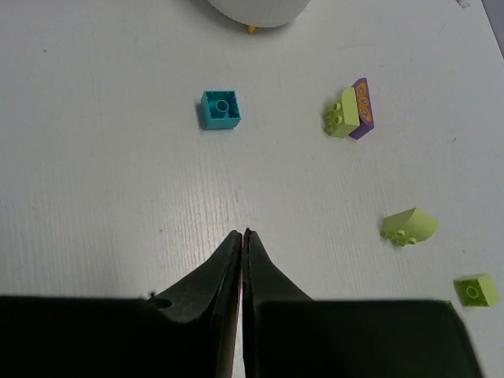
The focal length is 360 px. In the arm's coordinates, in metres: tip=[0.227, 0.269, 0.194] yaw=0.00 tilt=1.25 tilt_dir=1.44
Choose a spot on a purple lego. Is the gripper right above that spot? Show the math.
Purple lego: at (361, 89)
Where the gripper would land: (177, 282)
Gap right in the picture ≈ 0.182 m
Gap up in the picture ≈ 0.216 m
Picture right, in the arm's axes = (cos(yaw), sin(yaw)) = (cos(0.00), sin(0.00)) = (1.000, 0.000)
Picture up, in the arm's axes = (-sin(yaw), cos(yaw)) = (0.000, 1.000)
Move = gap right · picture right + gap up · picture up = 0.182 · (1.000, 0.000) + 0.216 · (0.000, 1.000) = (0.182, 0.216) m
Goal = tip + move = (0.227, 0.269) + (0.182, 0.216) = (0.409, 0.485) m
Distance to move = √(0.182² + 0.216²) = 0.282 m
Lined up (within 0.02 m)? 0.282 ≥ 0.02, so no
